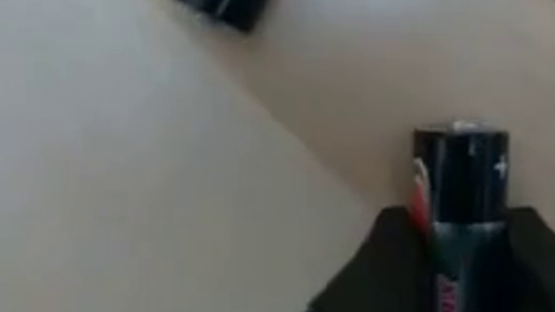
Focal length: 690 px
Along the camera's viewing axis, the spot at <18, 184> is 3.8 inches out.
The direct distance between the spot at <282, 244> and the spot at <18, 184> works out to 1.4 inches.
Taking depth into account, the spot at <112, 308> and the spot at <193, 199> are 0.8 inches apart.
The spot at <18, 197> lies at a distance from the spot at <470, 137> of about 2.4 inches.
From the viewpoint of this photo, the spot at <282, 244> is 3.8 inches away.
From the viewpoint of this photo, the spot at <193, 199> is 3.8 inches away.
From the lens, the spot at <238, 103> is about 3.7 inches away.
